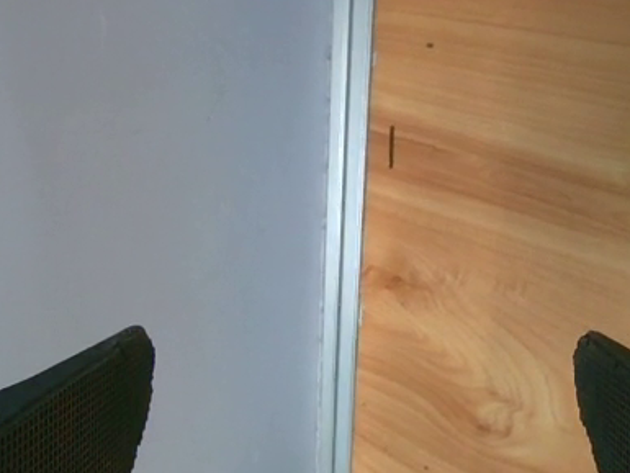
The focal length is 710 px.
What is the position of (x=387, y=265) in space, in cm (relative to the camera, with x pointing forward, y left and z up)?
(27.2, -2.8, -1.2)

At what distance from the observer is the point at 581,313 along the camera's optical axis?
217 millimetres

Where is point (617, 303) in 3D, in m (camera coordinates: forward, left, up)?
(0.207, -0.092, -0.020)

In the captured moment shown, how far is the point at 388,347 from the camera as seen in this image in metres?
0.281

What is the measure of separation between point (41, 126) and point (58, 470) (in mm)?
165

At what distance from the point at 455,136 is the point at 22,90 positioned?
0.143 meters

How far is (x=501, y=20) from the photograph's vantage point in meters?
0.215

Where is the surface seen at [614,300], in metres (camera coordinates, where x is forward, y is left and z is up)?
(0.208, -0.091, -0.019)

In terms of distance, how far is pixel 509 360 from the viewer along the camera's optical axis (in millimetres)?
240

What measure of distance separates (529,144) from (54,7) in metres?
0.160

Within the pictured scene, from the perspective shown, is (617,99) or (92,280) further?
(92,280)

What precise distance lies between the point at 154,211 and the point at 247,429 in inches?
5.40

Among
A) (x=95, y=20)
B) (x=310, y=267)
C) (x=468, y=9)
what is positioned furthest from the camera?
(x=310, y=267)

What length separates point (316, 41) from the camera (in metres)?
0.321

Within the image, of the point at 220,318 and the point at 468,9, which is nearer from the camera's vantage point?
the point at 468,9

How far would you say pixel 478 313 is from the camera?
0.246 m

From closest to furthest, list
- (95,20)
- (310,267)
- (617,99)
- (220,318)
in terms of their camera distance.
(617,99) < (95,20) < (220,318) < (310,267)

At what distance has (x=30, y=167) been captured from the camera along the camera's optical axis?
0.248 m

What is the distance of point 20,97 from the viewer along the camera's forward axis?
239 millimetres

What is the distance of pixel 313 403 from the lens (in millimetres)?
399

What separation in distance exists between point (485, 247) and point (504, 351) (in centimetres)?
3.7

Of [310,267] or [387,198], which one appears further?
[310,267]

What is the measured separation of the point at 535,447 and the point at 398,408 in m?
0.062
